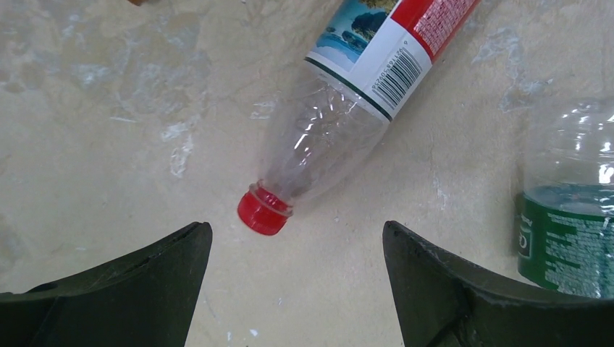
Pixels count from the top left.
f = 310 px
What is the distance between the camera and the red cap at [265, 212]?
19 cm
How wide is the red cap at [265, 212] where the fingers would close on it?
3 cm
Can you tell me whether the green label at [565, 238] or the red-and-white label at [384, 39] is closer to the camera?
the red-and-white label
